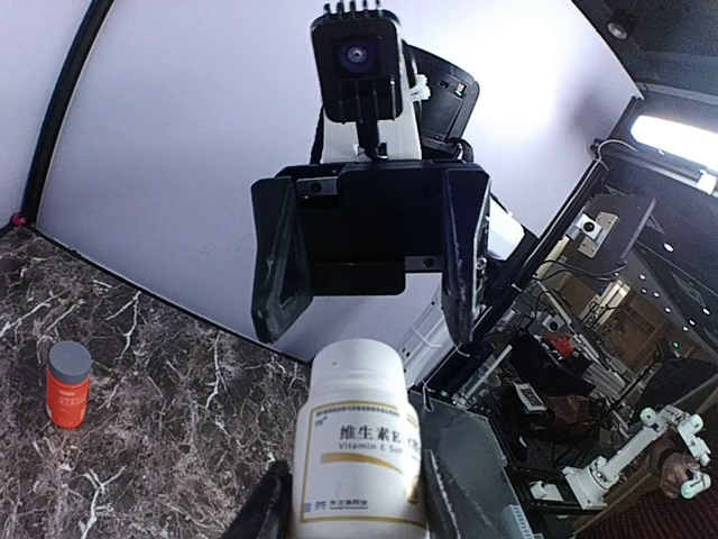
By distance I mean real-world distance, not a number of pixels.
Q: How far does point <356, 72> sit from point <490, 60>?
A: 61.5 cm
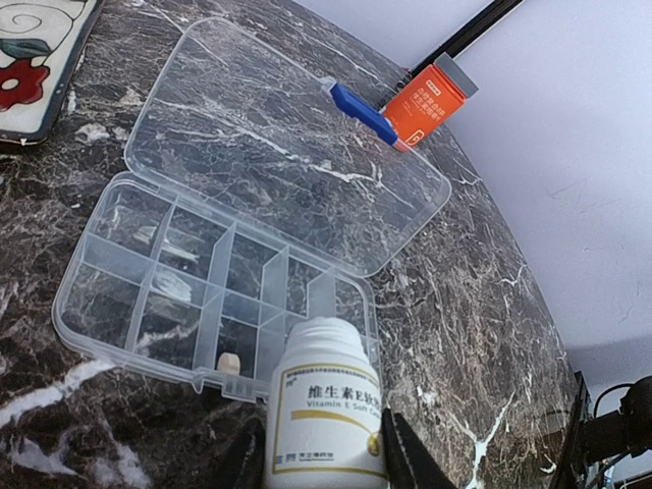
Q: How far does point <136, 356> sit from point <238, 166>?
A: 12.0 cm
